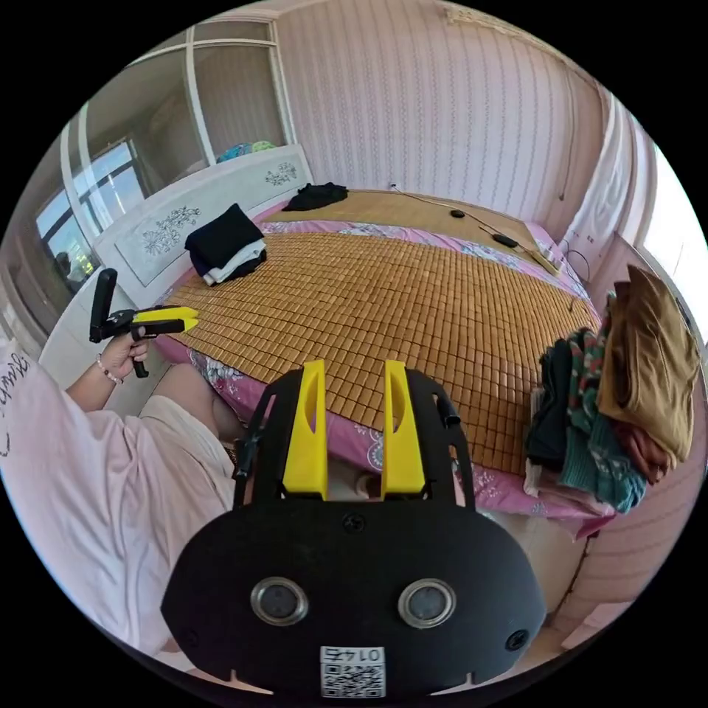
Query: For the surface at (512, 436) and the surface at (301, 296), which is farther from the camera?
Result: The surface at (301, 296).
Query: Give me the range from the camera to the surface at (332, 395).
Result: 18.6 inches.
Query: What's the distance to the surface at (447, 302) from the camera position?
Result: 24.2 inches.
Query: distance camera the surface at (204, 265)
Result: 28.4 inches.
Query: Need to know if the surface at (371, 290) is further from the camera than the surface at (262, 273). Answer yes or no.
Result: No.
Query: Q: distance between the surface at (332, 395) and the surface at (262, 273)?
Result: 26.7 inches.
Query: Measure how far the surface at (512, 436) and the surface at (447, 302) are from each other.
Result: 17.2 inches.
